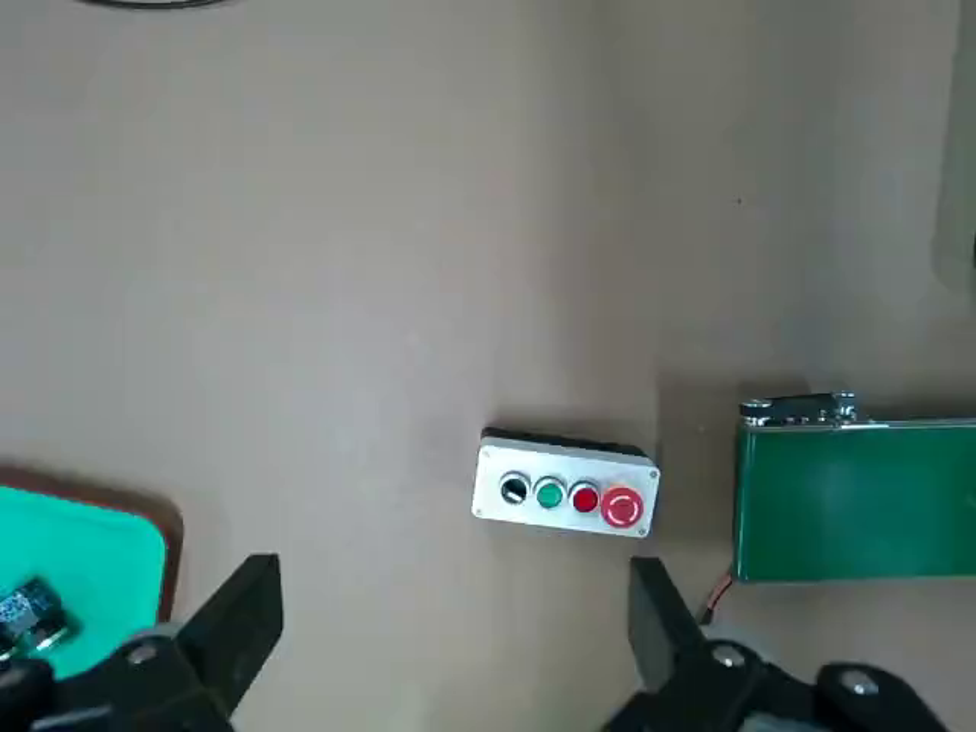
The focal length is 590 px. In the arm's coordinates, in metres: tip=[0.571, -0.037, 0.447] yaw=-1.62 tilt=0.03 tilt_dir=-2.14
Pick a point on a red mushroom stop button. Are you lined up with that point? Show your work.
Red mushroom stop button: at (621, 507)
Where the gripper would land: (477, 361)
Error right in the picture ≈ 0.130 m
Error up in the picture ≈ -0.125 m
Picture right, in the arm's axes = (cos(yaw), sin(yaw)) = (cos(-1.62), sin(-1.62)) = (-0.049, -0.999)
Picture up, in the arm's axes = (-sin(yaw), cos(yaw)) = (0.999, -0.049)
Move = error right * picture right + error up * picture up = 0.130 * (-0.049, -0.999) + (-0.125) * (0.999, -0.049) = (-0.131, -0.124) m
Target = tip + move = (0.571, -0.037) + (-0.131, -0.124) = (0.440, -0.161) m
Length of the move = sqrt((-0.131)^2 + (-0.124)^2) = 0.180 m
Lined up (within 0.02 m)? 0.180 >= 0.02, so no
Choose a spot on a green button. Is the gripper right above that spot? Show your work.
Green button: at (551, 494)
Where the gripper would land: (477, 361)
Error right in the picture ≈ 0.068 m
Error up in the picture ≈ -0.116 m
Picture right, in the arm's axes = (cos(yaw), sin(yaw)) = (cos(-1.62), sin(-1.62)) = (-0.049, -0.999)
Picture up, in the arm's axes = (-sin(yaw), cos(yaw)) = (0.999, -0.049)
Move = error right * picture right + error up * picture up = 0.068 * (-0.049, -0.999) + (-0.116) * (0.999, -0.049) = (-0.119, -0.062) m
Target = tip + move = (0.571, -0.037) + (-0.119, -0.062) = (0.452, -0.099) m
Length of the move = sqrt((-0.119)^2 + (-0.062)^2) = 0.134 m
Lined up (within 0.02 m)? 0.134 >= 0.02, so no
